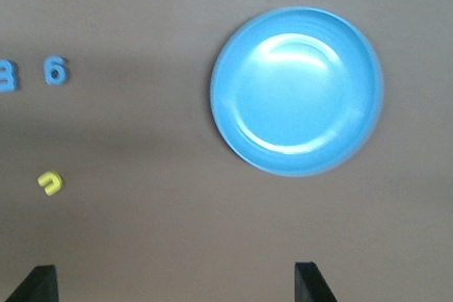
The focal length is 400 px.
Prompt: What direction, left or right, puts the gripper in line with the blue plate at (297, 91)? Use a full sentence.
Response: Relative to the gripper, the blue plate at (297, 91) is on the right.

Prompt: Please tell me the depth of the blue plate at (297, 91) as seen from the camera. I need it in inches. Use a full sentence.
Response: From the look of it, the blue plate at (297, 91) is 18.9 inches from the camera.

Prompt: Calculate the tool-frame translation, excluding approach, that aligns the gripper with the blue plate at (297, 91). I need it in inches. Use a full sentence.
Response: The alignment correction needed for the blue plate at (297, 91) in the gripper frame is 5.0 inches to the right and 2.4 inches up.

